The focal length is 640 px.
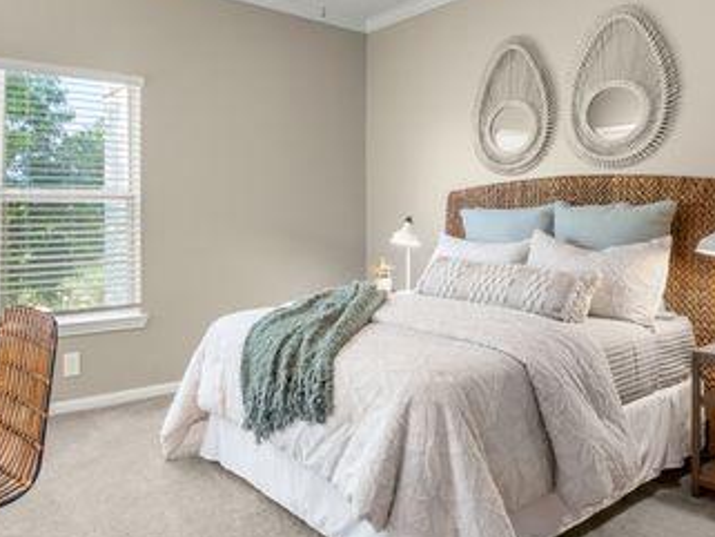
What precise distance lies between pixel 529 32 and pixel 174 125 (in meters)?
2.25

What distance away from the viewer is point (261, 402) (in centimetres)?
248

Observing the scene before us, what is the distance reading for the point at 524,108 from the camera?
3.99 m

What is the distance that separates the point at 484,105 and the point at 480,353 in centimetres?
234

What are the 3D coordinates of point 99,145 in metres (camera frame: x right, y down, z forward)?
(-1.55, -0.73, 3.67)

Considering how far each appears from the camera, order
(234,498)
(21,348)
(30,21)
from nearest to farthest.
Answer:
(21,348)
(234,498)
(30,21)

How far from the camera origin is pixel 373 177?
5.06m

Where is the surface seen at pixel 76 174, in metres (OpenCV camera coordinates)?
(-1.65, -0.55, 3.60)

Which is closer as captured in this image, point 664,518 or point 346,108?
point 664,518

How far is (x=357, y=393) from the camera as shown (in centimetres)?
222

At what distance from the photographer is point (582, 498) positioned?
7.48ft

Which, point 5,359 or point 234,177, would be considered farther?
point 234,177

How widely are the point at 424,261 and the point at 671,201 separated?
177 centimetres

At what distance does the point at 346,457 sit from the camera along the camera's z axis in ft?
7.22

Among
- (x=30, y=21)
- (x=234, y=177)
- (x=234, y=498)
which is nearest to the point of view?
(x=234, y=498)

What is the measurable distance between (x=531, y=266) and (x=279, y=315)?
131cm

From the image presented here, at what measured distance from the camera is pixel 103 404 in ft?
12.2

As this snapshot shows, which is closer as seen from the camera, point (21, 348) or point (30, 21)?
point (21, 348)

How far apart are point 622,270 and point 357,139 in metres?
2.45

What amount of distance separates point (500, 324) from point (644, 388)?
0.78 m

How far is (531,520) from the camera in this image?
2336mm

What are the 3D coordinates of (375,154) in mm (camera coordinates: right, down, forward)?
(125, -895, 5024)

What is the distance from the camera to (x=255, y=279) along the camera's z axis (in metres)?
4.44
